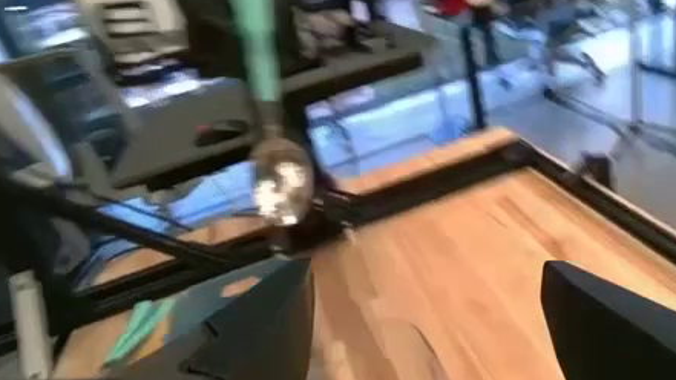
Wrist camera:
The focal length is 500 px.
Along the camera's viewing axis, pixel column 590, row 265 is 1.8 ft out.
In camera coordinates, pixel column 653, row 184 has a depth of 6.7 ft.
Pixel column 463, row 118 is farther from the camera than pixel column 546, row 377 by 8.6 ft.
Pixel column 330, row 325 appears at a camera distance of 1.9 ft.
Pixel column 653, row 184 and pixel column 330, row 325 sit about 6.7 ft from each other.
